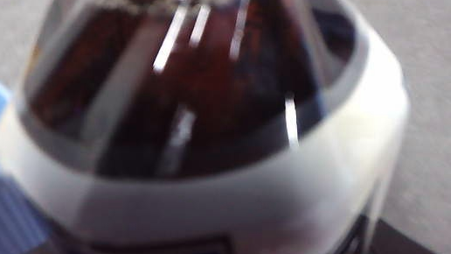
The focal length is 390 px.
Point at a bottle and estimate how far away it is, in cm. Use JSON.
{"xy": [236, 194], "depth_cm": 25.1}
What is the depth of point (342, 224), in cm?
8.7
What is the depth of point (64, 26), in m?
0.381
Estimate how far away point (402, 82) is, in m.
0.304
